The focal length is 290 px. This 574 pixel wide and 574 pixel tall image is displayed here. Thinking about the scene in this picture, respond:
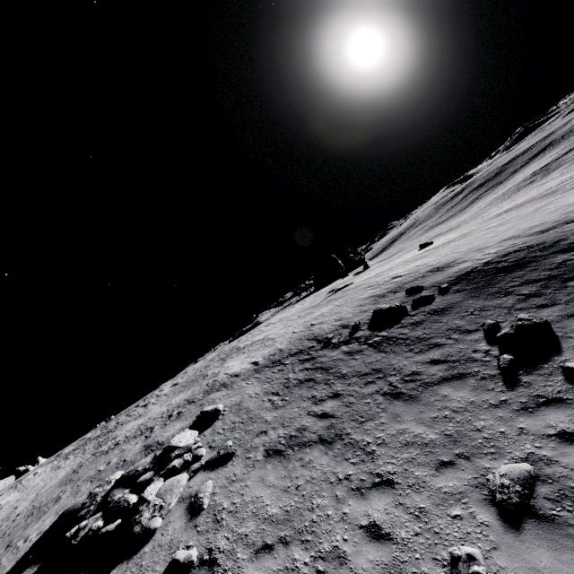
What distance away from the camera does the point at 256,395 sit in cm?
1340

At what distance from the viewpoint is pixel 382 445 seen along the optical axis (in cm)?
738

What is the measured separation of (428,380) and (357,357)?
12.5ft

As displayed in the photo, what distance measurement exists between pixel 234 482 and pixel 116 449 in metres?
11.0

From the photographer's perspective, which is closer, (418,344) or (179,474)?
(179,474)

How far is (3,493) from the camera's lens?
1889 cm

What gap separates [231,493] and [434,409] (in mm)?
6039

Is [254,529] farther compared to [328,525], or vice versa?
[254,529]

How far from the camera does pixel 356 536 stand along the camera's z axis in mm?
5531

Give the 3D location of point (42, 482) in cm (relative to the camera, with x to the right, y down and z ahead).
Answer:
(-1480, 1181, 1738)

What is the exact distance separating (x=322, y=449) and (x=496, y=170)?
9812cm

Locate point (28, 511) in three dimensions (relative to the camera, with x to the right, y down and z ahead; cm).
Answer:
(-1199, 1041, 1330)

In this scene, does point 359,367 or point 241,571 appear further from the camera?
point 359,367

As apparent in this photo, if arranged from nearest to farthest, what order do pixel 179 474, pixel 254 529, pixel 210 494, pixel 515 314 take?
pixel 254 529 < pixel 210 494 < pixel 179 474 < pixel 515 314

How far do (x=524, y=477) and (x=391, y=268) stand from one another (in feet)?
88.1

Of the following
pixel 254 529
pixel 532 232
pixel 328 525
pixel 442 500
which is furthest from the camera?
pixel 532 232

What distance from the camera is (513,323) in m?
9.71

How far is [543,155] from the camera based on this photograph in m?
56.6

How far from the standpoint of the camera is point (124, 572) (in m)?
6.93

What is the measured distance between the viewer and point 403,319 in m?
14.0

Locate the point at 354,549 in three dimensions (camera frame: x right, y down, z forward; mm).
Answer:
(1259, 4877, 5336)

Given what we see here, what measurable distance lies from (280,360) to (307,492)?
980cm

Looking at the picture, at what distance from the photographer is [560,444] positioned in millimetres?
5508
